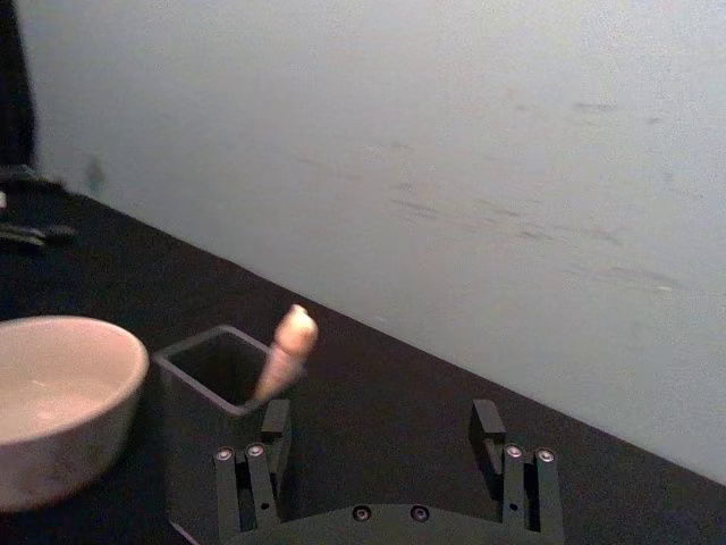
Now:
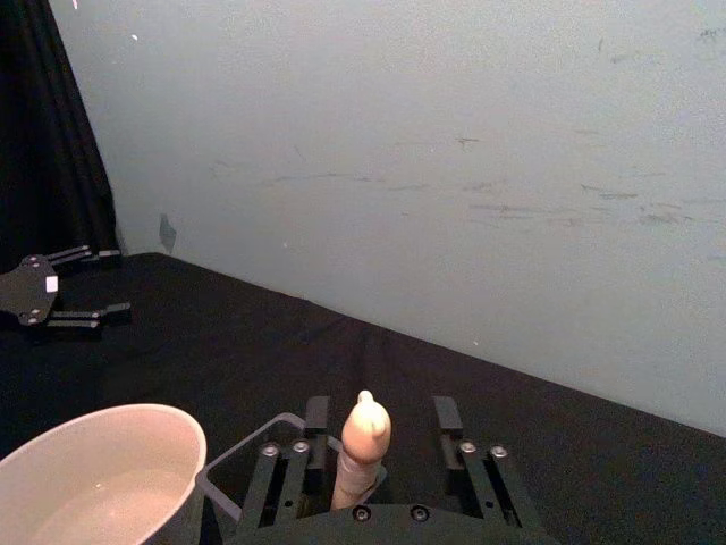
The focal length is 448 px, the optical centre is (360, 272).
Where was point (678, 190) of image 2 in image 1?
[546, 216]
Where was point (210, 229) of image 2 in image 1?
[144, 180]
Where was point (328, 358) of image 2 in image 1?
[248, 313]
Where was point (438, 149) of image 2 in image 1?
[374, 147]
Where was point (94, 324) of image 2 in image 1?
[39, 241]
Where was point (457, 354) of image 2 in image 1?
[362, 325]
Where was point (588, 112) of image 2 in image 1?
[494, 143]
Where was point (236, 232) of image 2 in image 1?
[172, 187]
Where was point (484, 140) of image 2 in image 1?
[413, 148]
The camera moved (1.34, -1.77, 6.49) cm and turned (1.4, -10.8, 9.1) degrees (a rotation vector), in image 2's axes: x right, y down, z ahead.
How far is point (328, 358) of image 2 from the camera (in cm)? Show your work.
Same point in image 1: (248, 313)
Lens distortion: small
Corrected for the turn = (248, 313) rotated by (-1.4, 10.8, -9.1) degrees = (343, 333)
Shift in y = 333 - 358 = -25 px
Pixels from centre = 333 - 272 = 61 px
Depth = (focal length * move down - pixels from centre * move ahead) / shift = (448 * (-1.77) - 61 * 6.49) / (-25) = (-792.96 - 395.89) / (-25) = -1188.85 / (-25) = 47.6 cm
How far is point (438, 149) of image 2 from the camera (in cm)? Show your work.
Same point in image 1: (374, 147)
Lens distortion: small
Corrected for the turn = (374, 147) rotated by (-1.4, 10.8, -9.1) degrees = (440, 149)
Shift in x = 440 - 438 = 2 px, too small to triangulate
Depth: about 42.3 cm
